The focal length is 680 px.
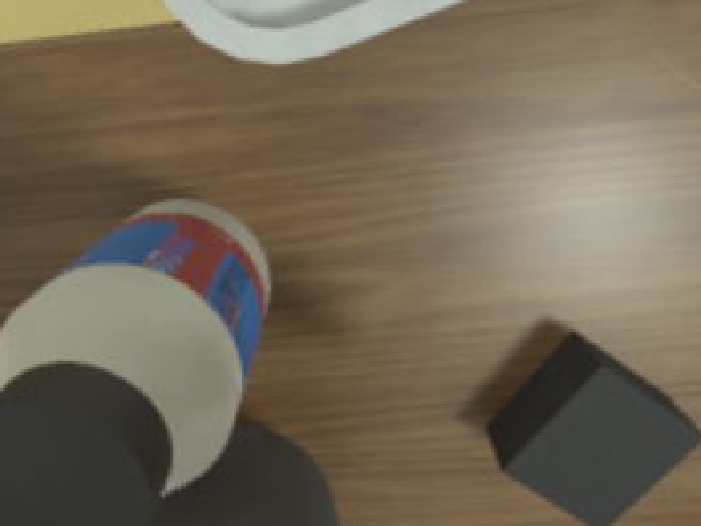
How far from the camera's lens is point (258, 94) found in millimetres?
171

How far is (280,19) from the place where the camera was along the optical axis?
164 mm

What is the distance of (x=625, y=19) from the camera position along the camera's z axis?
16.8 centimetres

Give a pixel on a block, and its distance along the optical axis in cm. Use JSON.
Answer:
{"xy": [590, 434], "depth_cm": 17.2}

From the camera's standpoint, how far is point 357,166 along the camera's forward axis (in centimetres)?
17.6

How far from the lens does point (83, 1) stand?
0.540ft

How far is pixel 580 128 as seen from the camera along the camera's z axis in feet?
0.573

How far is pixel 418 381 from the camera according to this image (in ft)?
0.634

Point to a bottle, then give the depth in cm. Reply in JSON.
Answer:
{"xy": [112, 389], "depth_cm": 9.6}
